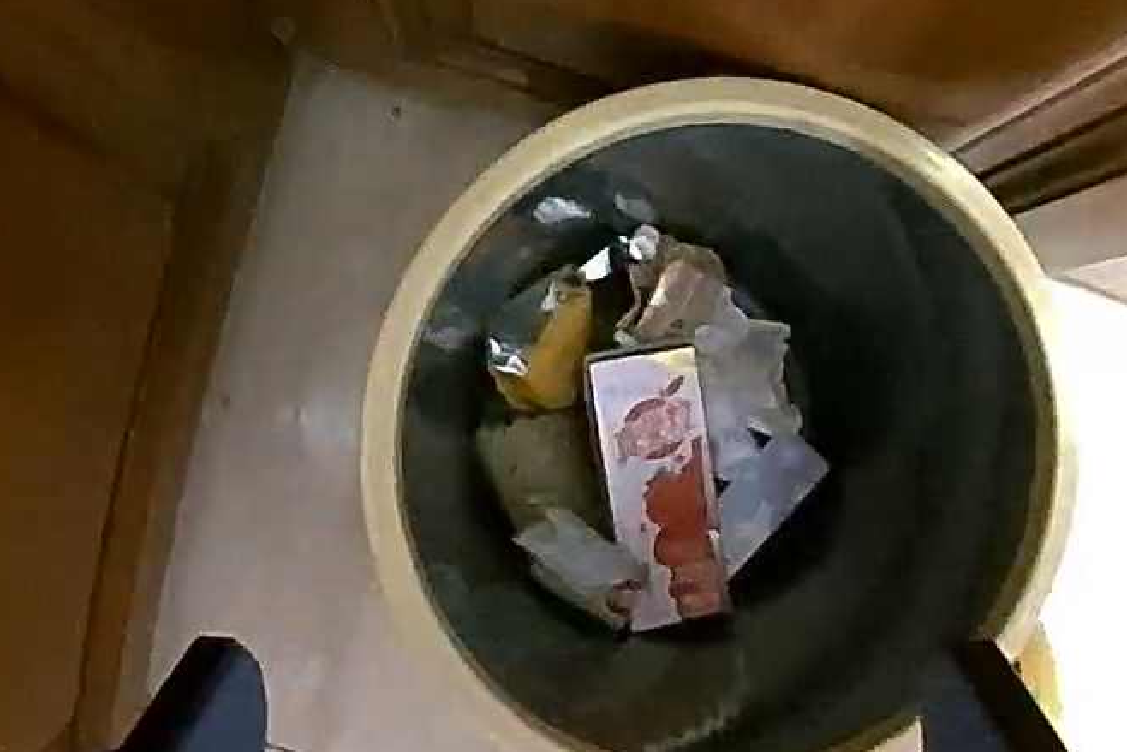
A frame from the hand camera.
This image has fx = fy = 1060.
1. Scanned at equal distance, which of the trash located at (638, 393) or the round bin located at (846, 232) would fill fewer pixels of a time-of-flight sensor's image? Format: JSON
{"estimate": "the trash"}
2. Suppose a drawer is sized exactly for the round bin located at (846, 232). Could the trash go in it? Format: JSON
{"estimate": "yes"}
